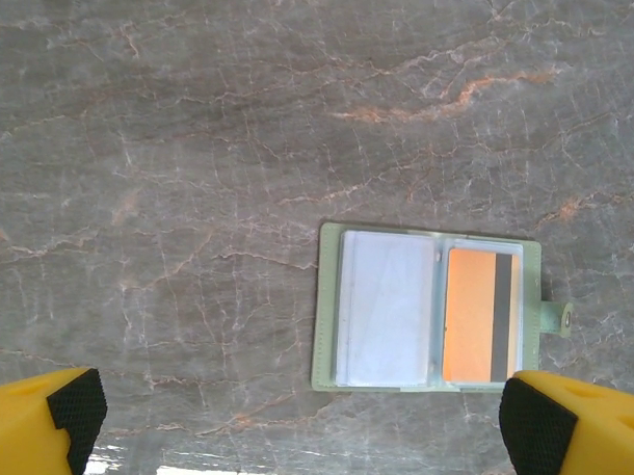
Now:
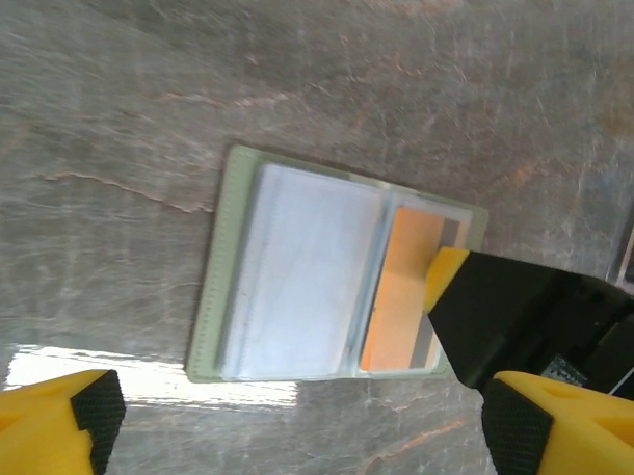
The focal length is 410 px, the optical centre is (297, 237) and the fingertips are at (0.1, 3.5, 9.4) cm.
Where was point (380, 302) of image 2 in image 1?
[450, 324]
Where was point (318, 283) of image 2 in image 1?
[397, 310]
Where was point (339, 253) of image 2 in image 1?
[408, 286]
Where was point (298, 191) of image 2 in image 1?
[371, 246]
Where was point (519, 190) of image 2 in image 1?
[569, 224]
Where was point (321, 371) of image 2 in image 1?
[412, 381]
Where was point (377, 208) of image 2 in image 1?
[433, 251]
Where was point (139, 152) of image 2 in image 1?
[271, 235]
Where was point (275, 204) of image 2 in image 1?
[356, 256]
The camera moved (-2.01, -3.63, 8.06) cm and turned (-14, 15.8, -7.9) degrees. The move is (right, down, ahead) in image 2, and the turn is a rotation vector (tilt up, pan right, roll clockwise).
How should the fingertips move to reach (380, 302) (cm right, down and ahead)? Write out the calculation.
Match in image 1: (450, 324)
Lens distortion: small
Corrected for the turn = (450, 324) rotated by (14, -15.8, 7.9) degrees = (323, 231)
Shift in y = 231 − 302 = -71 px
Pixels from centre = 231 − 237 = -6 px
Depth = (focal length × move down − pixels from centre × move ahead) ÷ shift = (410 × (-3.63) − (-6) × 8.06) ÷ (-71) = (-1488.3 − (-48.36)) ÷ (-71) = -1439.94 ÷ (-71) = 20.3 cm
Right of the camera = (x − centre x) × depth ÷ focal length = (380 − 297) × 20.3 ÷ 410 = 4.1 cm
Down from the camera = (y − centre y) × depth ÷ focal length = (302 − 237) × 20.3 ÷ 410 = 3.2 cm
From the fingertips = (right, down, depth) − fingertips = (4.1, 3.2, 20.3) − (0.1, 3.5, 9.4) = (4.0, -0.3, 10.9) cm
Between the fingers? no
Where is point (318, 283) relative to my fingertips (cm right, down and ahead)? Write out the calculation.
Match in image 1: (397, 310)
Lens distortion: small
Corrected for the turn = (397, 310) rotated by (14, -15.8, 7.9) degrees = (278, 213)
Shift in y = 213 − 283 = -70 px
Pixels from centre = 213 − 237 = -24 px
Depth = (focal length × move down − pixels from centre × move ahead) ÷ shift = (410 × (-3.63) − (-24) × 8.06) ÷ (-70) = (-1488.3 − (-193.44)) ÷ (-70) = -1294.86 ÷ (-70) = 18.5 cm
Right of the camera = (x − centre x) × depth ÷ focal length = (318 − 297) × 18.5 ÷ 410 = 0.9 cm
Down from the camera = (y − centre y) × depth ÷ focal length = (283 − 237) × 18.5 ÷ 410 = 2.1 cm
From the fingertips = (right, down, depth) − fingertips = (0.9, 2.1, 18.5) − (0.1, 3.5, 9.4) = (0.8, -1.4, 9.1) cm
Between the fingers? no
